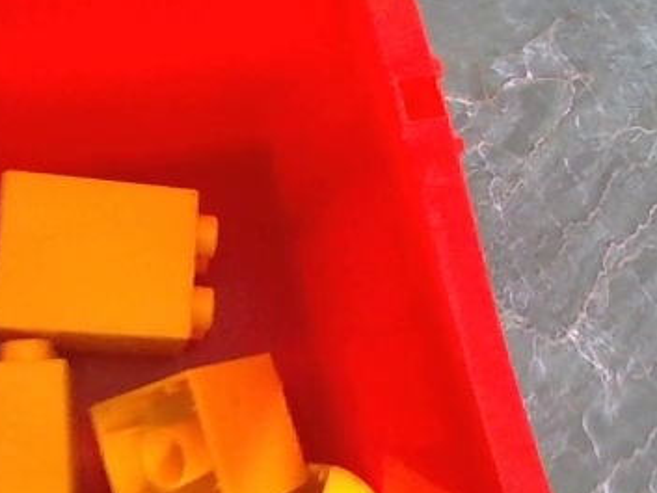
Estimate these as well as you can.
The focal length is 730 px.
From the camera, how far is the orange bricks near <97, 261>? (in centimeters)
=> I'd say 14.3 centimeters.
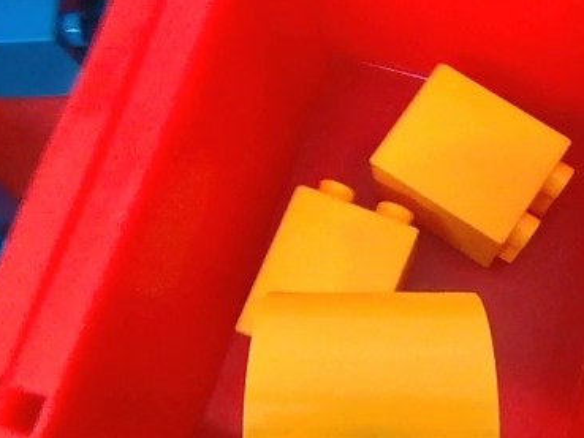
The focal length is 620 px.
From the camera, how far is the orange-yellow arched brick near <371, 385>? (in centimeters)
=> I'd say 7.5 centimeters.
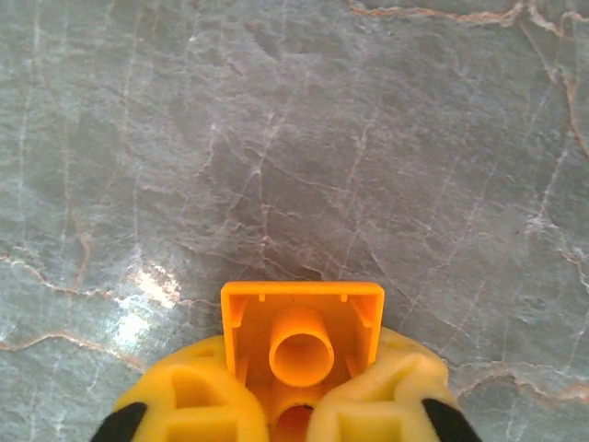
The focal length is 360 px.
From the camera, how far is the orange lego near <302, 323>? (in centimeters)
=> I'd say 7.5 centimeters.
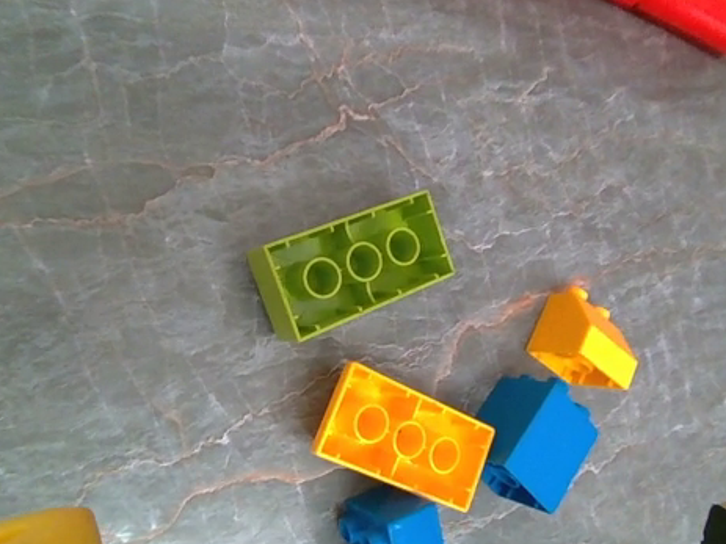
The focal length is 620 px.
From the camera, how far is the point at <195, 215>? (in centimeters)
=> I'd say 20.2 centimeters.
